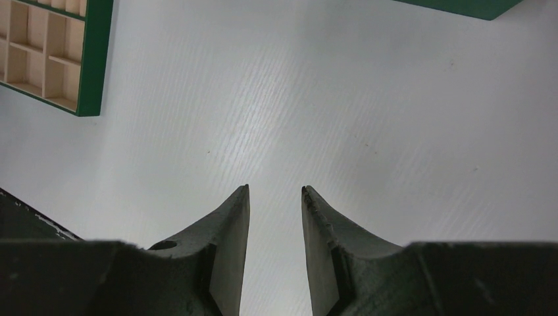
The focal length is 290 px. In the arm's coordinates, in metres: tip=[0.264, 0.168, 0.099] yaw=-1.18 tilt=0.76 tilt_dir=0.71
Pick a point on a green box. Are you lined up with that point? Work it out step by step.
Green box: pixel (54, 31)
Spot straight below the gripper: (307, 161)
Gap right in the image ≈ -0.241 m
Gap up in the image ≈ 0.116 m
Image right, in the arm's axes = (cos(yaw), sin(yaw)) = (cos(-1.18), sin(-1.18)) = (0.381, -0.925)
Image up, in the arm's axes = (-sin(yaw), cos(yaw)) = (0.925, 0.381)
Move = gap right × image right + gap up × image up = -0.241 × (0.381, -0.925) + 0.116 × (0.925, 0.381) = (0.015, 0.267) m
Goal = tip + move = (0.264, 0.168) + (0.015, 0.267) = (0.279, 0.435) m
Distance to move = √(0.015² + 0.267²) = 0.267 m
Lined up (within 0.02 m)? 0.267 ≥ 0.02, so no
